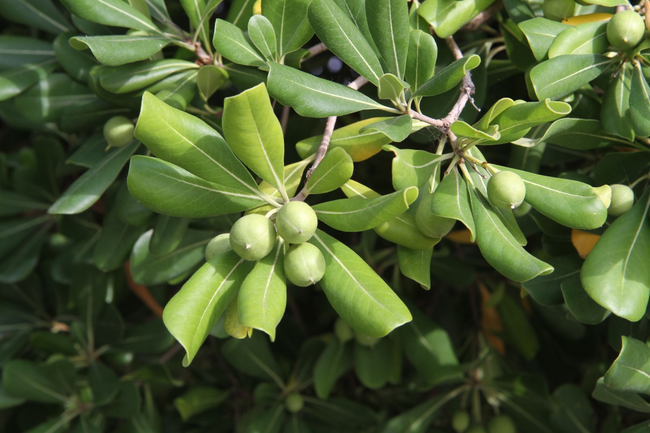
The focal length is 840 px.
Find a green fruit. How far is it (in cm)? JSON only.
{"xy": [253, 237], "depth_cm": 26.4}
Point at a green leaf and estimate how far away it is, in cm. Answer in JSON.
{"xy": [183, 191], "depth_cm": 28.2}
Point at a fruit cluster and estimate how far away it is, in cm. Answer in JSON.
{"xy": [265, 236], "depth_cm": 26.8}
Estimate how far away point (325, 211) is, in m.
0.283
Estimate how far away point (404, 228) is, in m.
0.287
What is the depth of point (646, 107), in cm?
31.0
